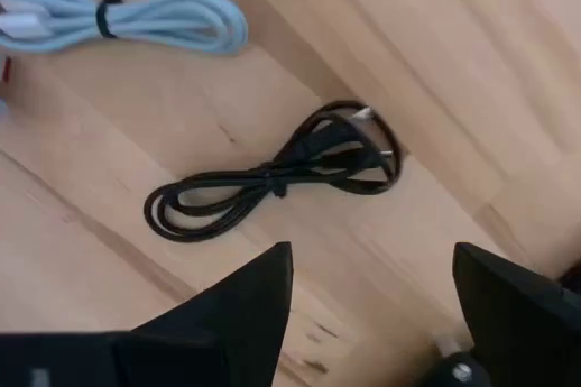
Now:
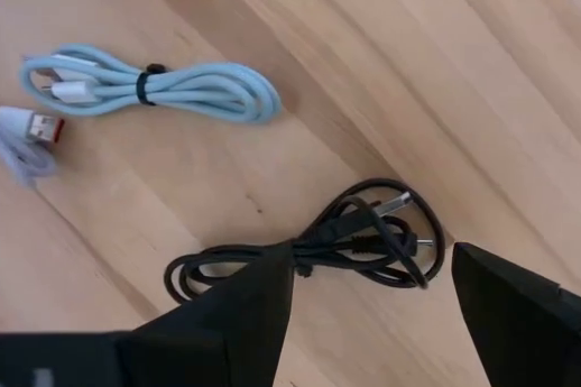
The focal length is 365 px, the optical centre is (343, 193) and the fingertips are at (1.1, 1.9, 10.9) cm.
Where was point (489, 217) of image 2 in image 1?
[434, 128]
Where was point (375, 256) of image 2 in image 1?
[340, 169]
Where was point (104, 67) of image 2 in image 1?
out of view
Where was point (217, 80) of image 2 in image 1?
[190, 6]
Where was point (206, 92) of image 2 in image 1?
[178, 21]
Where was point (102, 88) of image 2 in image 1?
[55, 19]
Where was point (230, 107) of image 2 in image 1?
[198, 37]
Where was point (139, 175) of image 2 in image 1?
[104, 115]
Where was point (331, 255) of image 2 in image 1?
[304, 172]
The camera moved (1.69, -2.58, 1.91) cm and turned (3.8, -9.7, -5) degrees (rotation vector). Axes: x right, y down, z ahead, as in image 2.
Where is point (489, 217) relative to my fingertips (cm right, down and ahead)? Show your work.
Same point in image 1: (434, 128)
Lens distortion: small
With the camera's turn undone = (434, 128) rotated by (-3.8, 9.7, 5) degrees = (507, 161)
Shift in y = 161 - 217 = -56 px
Pixels from centre = 161 - 193 = -32 px
Depth = (focal length * move down - pixels from centre * move ahead) / shift = (365 * (-2.58) - (-32) * 1.91) / (-56) = (-941.7 - (-61.12)) / (-56) = -880.58 / (-56) = 15.7 cm
Right of the camera = (x - centre x) * depth / focal length = (489 - 343) * 15.7 / 365 = 6.3 cm
Down from the camera = (y - centre y) * depth / focal length = (217 - 193) * 15.7 / 365 = 1.0 cm
From the fingertips = (right, down, depth) - fingertips = (6.3, 1.0, 15.7) - (1.1, 1.9, 10.9) = (5.2, -0.9, 4.8) cm
If I closed now, would that point be between the fingertips? no
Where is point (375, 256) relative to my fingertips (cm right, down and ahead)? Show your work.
Same point in image 1: (340, 169)
Lens distortion: small
With the camera's turn undone = (340, 169) rotated by (-3.8, 9.7, 5) degrees = (403, 196)
Shift in y = 196 - 256 = -60 px
Pixels from centre = 196 - 193 = 3 px
Depth = (focal length * move down - pixels from centre * move ahead) / shift = (365 * (-2.58) - 3 * 1.91) / (-60) = (-941.7 - 5.73) / (-60) = -947.43 / (-60) = 15.8 cm
Right of the camera = (x - centre x) * depth / focal length = (375 - 343) * 15.8 / 365 = 1.4 cm
Down from the camera = (y - centre y) * depth / focal length = (256 - 193) * 15.8 / 365 = 2.7 cm
From the fingertips = (right, down, depth) - fingertips = (1.4, 2.7, 15.8) - (1.1, 1.9, 10.9) = (0.3, 0.8, 4.9) cm
If I closed now, would that point be between the fingertips? no
